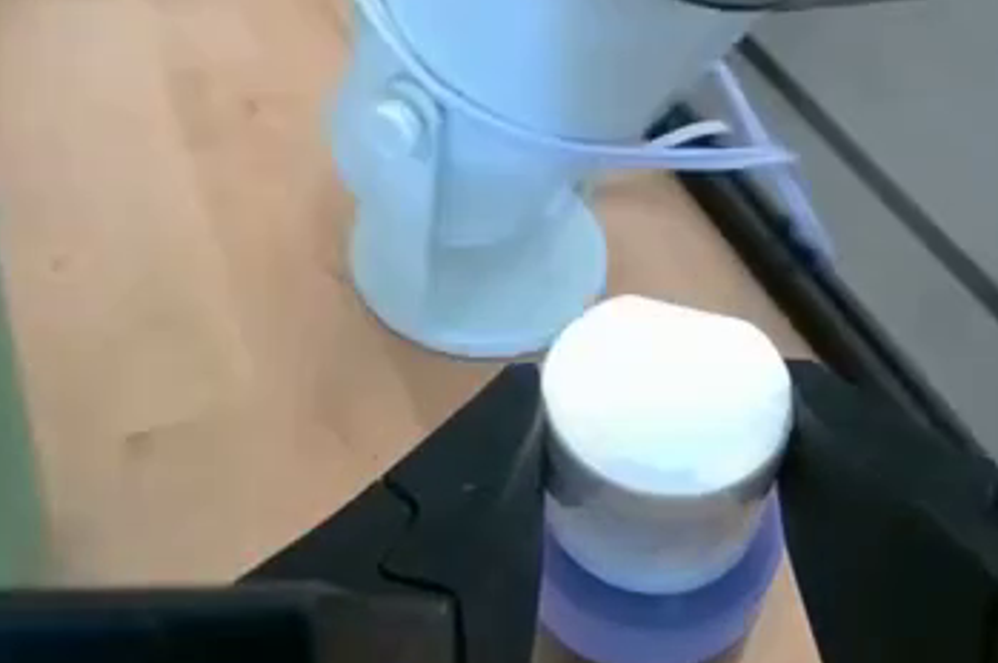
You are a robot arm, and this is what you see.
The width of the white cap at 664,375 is 2 cm.
